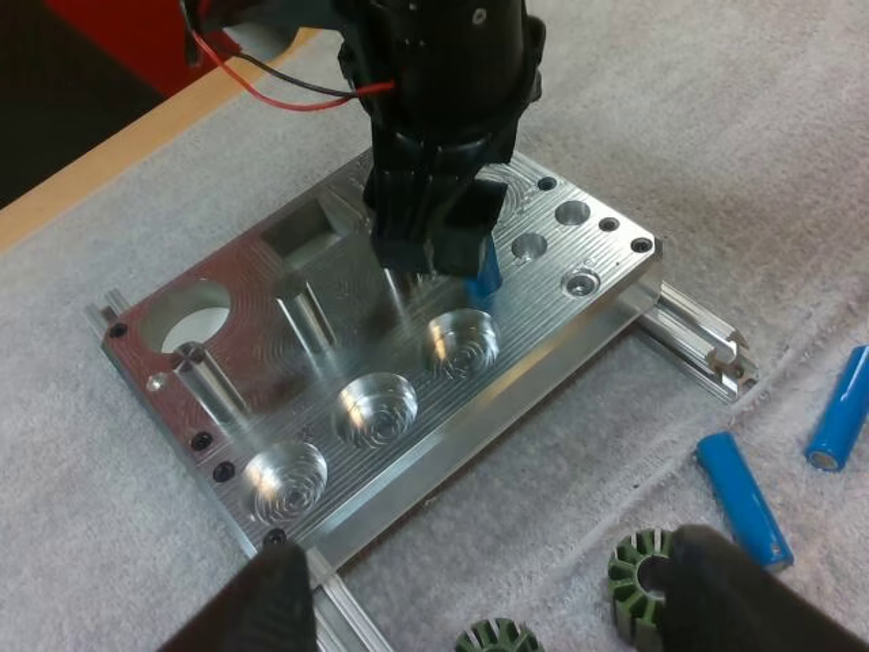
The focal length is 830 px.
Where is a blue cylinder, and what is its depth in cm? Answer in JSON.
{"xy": [752, 523], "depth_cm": 36.2}
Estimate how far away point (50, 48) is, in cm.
88.0
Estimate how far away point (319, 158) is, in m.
0.589
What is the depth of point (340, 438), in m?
0.378
